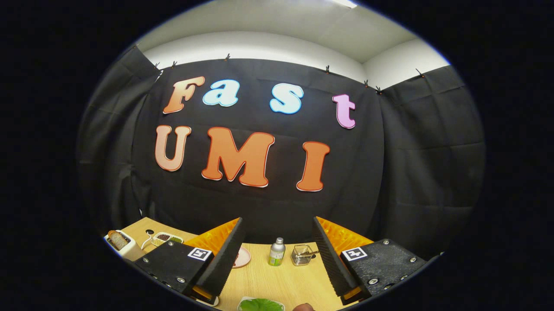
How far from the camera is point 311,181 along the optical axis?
762 mm

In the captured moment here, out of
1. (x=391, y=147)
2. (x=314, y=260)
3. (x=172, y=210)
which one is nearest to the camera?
(x=314, y=260)

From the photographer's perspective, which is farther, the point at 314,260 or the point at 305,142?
the point at 305,142

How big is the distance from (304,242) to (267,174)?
1.758 feet

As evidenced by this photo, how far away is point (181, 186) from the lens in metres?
0.671

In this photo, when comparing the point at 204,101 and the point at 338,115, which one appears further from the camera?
the point at 338,115

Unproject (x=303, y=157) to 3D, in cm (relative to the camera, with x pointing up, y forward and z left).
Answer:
(2.3, 76.7, -12.1)

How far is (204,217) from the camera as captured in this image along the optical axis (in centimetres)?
67.4

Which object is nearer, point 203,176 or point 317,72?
point 203,176

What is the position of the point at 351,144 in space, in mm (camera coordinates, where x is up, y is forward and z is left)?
(120, 830, -450)

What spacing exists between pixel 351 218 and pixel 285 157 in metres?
0.639

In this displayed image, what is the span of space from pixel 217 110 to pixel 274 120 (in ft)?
1.147

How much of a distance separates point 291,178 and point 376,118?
882 millimetres

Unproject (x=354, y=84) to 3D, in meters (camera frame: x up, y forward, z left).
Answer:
(0.749, 0.913, -0.619)

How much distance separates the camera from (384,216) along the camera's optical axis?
739mm

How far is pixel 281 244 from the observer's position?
44.2 cm

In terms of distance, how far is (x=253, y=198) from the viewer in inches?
28.10

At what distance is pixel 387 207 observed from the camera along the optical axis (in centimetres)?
74.5

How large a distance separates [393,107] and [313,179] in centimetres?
101.1

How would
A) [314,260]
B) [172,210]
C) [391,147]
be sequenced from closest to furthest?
1. [314,260]
2. [172,210]
3. [391,147]

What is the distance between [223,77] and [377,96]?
127.9 cm

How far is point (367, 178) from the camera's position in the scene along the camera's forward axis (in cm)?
82.8

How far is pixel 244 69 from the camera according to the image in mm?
788
